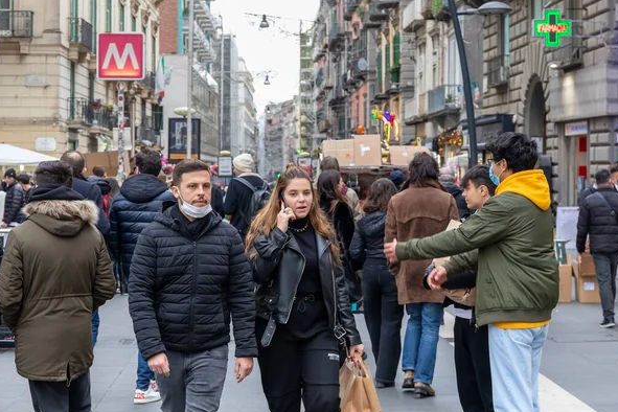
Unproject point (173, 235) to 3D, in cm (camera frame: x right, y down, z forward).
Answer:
(-70, 15, 530)

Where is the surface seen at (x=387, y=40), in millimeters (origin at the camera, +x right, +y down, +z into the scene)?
(4196, -8866, 55319)

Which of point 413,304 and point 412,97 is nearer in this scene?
point 413,304

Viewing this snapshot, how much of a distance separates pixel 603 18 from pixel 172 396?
19.2m

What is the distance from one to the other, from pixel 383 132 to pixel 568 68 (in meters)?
21.0

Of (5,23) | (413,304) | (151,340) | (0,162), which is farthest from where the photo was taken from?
(5,23)

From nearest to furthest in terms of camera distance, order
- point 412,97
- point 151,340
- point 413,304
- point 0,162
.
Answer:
1. point 151,340
2. point 413,304
3. point 0,162
4. point 412,97

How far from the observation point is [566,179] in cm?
2640

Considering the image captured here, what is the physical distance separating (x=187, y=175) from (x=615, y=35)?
1842 cm

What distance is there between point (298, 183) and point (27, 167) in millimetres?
27184

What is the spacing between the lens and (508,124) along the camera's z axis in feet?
97.4

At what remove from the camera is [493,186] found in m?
6.46

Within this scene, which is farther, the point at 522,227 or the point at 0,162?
the point at 0,162

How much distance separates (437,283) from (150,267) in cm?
161

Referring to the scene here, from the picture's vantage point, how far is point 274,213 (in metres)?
5.93

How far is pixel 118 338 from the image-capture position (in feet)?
36.7

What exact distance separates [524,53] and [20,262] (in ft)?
82.8

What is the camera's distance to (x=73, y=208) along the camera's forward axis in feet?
18.5

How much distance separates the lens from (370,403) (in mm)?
5569

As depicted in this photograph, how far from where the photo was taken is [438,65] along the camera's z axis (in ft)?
136

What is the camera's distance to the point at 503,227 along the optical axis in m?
5.31

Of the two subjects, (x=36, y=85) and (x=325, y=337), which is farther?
(x=36, y=85)

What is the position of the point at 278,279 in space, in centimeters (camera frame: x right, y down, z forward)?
(-17, 41, 570)
